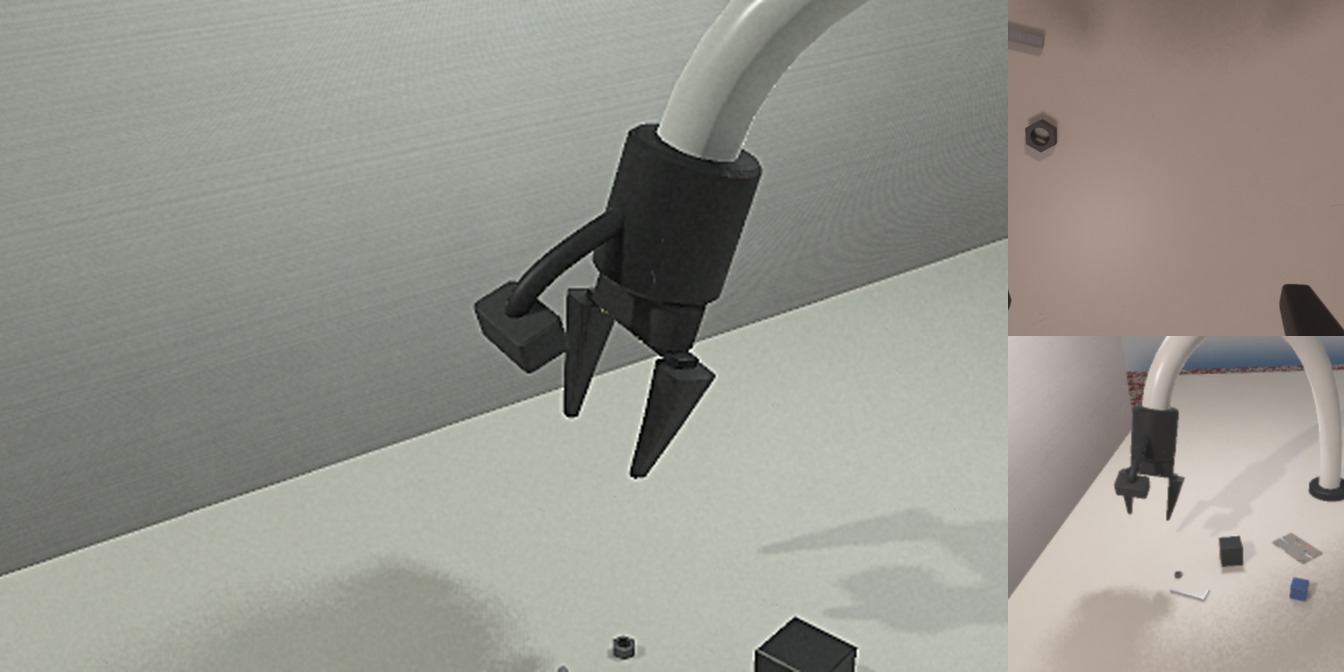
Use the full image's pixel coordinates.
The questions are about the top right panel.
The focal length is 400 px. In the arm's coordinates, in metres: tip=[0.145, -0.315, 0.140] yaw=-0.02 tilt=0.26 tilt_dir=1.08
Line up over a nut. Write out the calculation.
Nut: pixel (1037, 144)
Spot straight below the gripper: (1142, 165)
Offset right in the picture ≈ -0.049 m
Offset up in the picture ≈ 0.012 m
Picture right, in the arm's axes = (cos(yaw), sin(yaw)) = (cos(-0.02), sin(-0.02)) = (1.000, -0.020)
Picture up, in the arm's axes = (-sin(yaw), cos(yaw)) = (0.020, 1.000)
Move = offset right · picture right + offset up · picture up = -0.049 · (1.000, -0.020) + 0.012 · (0.020, 1.000) = (-0.049, 0.013) m
Goal = tip + move = (0.145, -0.315) + (-0.049, 0.013) = (0.096, -0.302) m
Length of the move = √((-0.049)² + 0.013²) = 0.051 m
Lined up already (within 0.02 m)? 0.051 ≥ 0.02, so no
